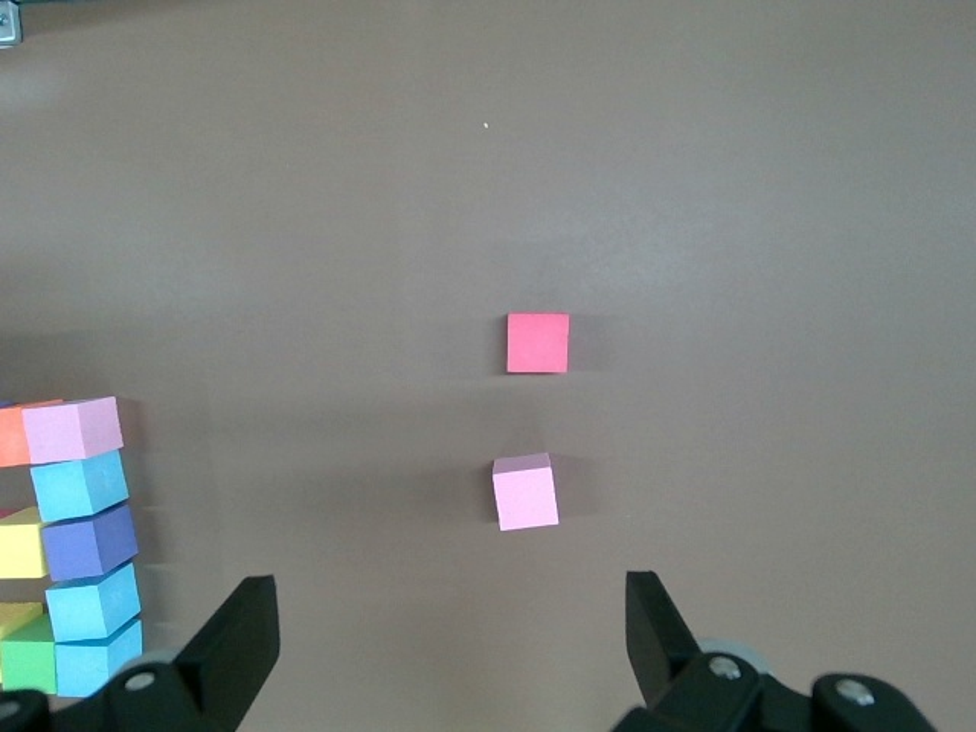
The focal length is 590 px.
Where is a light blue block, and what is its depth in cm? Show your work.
Location: (89, 609)
Edges: (87, 579), (103, 638)
Size in pixels = √((103 − 87)² + (638 − 579)²) = 61 px
Real size ≈ 6.7 cm
Depth = focal length × real size ÷ size in pixels = 590 × 6.7 ÷ 61 = 64.8 cm
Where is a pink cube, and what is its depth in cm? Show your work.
Location: (523, 481)
Edges: (520, 456), (529, 527)
Size in pixels = √((529 − 520)² + (527 − 456)²) = 72 px
Real size ≈ 7.5 cm
Depth = focal length × real size ÷ size in pixels = 590 × 7.5 ÷ 72 = 61.5 cm
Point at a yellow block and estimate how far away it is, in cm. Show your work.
Location: (22, 549)
Edges: (24, 510), (24, 577)
Size in pixels = 577 − 510 = 67 px
Real size ≈ 7.3 cm
Depth = focal length × real size ÷ size in pixels = 590 × 7.3 ÷ 67 = 64.3 cm
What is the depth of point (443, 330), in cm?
64.8
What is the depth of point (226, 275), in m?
0.657
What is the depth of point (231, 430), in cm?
67.4
